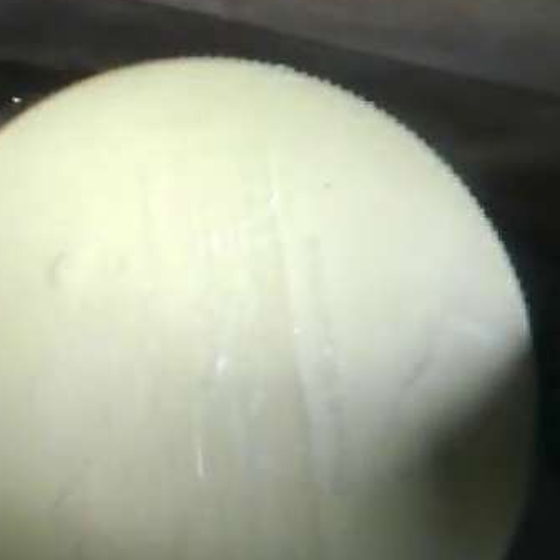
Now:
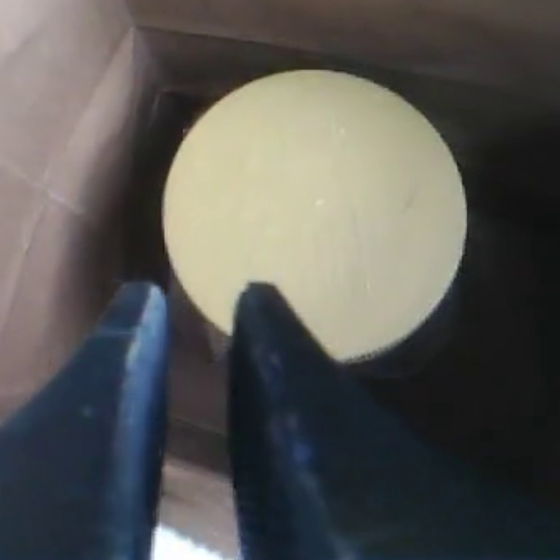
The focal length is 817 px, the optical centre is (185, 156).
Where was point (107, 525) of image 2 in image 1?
on the gripper
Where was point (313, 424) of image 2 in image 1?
on the gripper
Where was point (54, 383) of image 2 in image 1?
on the gripper
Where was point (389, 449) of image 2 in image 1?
on the gripper
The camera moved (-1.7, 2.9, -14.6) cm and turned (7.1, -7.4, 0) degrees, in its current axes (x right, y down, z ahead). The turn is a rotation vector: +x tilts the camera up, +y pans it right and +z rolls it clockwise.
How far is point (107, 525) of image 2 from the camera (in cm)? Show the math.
In image 1: it moves with the camera, so can't triangulate
Depth ≈ 5.8 cm
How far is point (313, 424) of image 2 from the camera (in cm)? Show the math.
In image 1: it moves with the camera, so can't triangulate
Depth ≈ 7.8 cm
